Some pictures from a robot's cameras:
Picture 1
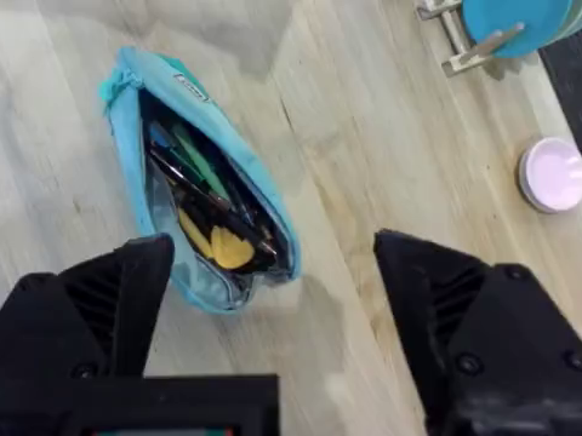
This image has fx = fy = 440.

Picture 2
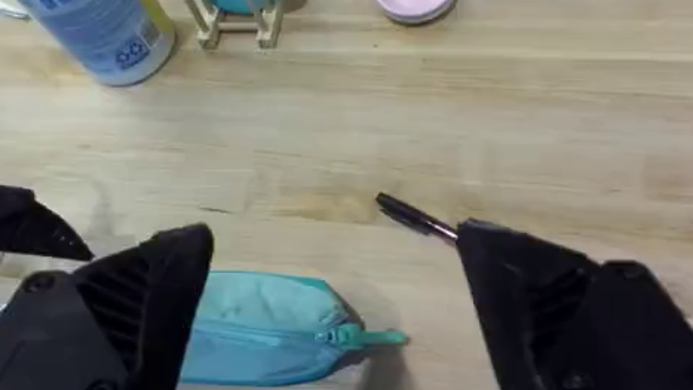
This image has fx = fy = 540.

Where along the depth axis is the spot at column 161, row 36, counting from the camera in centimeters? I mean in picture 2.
approx. 57.1 centimetres
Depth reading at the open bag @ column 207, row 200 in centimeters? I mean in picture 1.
approx. 36.9 centimetres
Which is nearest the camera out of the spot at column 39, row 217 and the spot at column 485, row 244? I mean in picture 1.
the spot at column 39, row 217
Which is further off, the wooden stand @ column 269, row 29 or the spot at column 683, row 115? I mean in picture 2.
the wooden stand @ column 269, row 29
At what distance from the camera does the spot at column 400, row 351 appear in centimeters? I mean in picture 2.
approx. 42.2 centimetres
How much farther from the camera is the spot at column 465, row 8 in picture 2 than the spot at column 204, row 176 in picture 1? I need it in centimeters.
17.5 centimetres
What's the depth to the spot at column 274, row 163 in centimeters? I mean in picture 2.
approx. 51.3 centimetres
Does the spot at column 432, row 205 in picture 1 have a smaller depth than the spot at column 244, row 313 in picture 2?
no
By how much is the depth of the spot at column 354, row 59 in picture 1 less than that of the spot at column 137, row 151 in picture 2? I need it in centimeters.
8.7 centimetres
